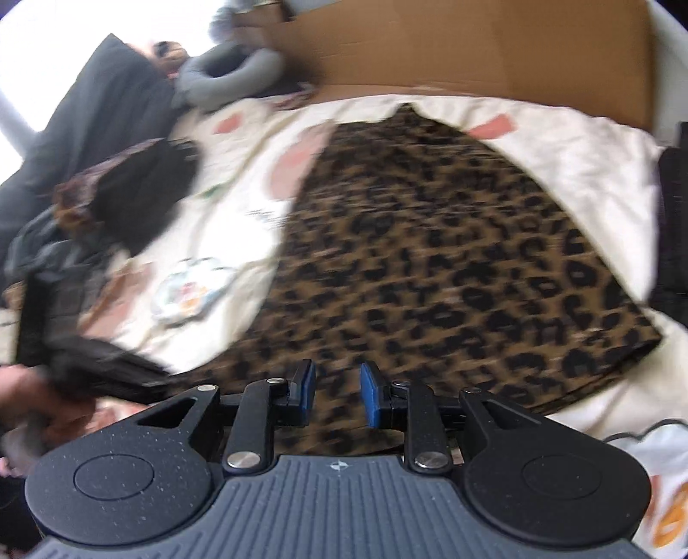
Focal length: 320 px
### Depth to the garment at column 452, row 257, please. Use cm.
26.2

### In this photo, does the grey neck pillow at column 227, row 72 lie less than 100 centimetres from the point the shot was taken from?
Yes.

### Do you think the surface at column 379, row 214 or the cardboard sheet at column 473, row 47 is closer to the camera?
surface at column 379, row 214

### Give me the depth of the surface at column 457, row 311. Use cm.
23.9

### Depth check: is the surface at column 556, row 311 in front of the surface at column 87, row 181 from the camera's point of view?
Yes.

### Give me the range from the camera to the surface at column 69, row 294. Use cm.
47.5

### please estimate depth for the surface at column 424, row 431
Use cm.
6.7

